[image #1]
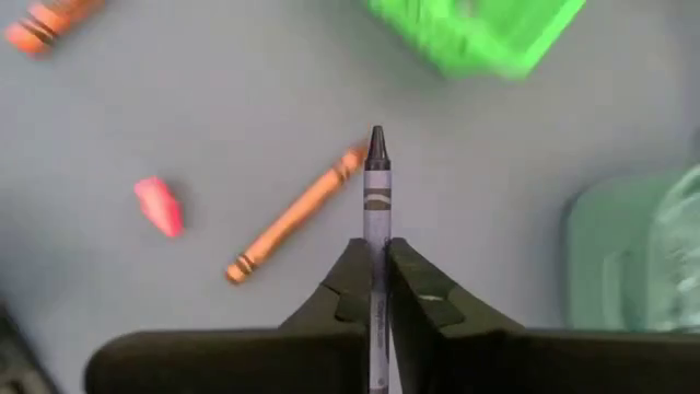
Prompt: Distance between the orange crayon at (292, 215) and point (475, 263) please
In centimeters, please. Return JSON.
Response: {"answer_cm": 9.4}

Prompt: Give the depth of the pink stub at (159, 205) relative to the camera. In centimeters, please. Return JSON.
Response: {"answer_cm": 15.2}

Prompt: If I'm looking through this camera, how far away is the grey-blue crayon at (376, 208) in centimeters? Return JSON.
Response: {"answer_cm": 10.0}

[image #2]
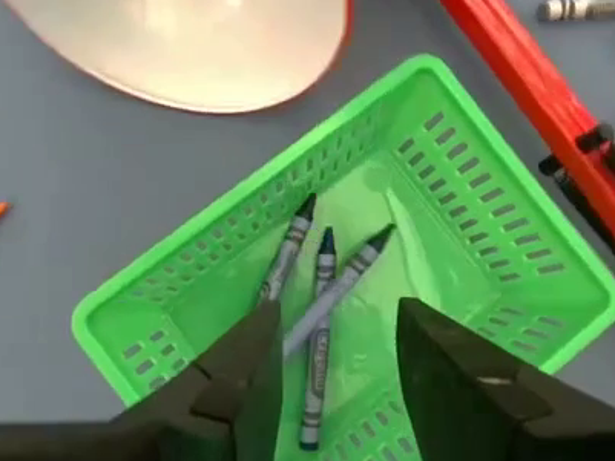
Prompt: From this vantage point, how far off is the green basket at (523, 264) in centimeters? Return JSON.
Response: {"answer_cm": 19.7}

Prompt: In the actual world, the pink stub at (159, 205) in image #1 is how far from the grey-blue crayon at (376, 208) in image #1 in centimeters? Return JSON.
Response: {"answer_cm": 10.4}

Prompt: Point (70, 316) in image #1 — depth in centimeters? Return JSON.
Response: {"answer_cm": 16.1}

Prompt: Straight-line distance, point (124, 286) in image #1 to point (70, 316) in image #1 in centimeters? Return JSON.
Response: {"answer_cm": 2.7}

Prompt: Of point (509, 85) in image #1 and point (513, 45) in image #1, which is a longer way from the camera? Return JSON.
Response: {"answer": "point (509, 85) in image #1"}

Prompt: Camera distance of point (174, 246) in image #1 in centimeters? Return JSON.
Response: {"answer_cm": 16.3}

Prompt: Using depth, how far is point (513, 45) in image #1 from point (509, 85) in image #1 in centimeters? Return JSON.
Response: {"answer_cm": 5.3}

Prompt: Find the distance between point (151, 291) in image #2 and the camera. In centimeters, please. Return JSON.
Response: {"answer_cm": 17.7}

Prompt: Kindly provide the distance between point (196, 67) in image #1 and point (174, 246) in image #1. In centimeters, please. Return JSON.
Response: {"answer_cm": 8.2}

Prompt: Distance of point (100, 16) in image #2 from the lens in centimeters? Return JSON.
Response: {"answer_cm": 19.6}

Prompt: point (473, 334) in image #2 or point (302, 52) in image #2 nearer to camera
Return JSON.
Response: {"answer": "point (473, 334) in image #2"}

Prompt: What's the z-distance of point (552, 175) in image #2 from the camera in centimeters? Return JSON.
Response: {"answer_cm": 21.9}

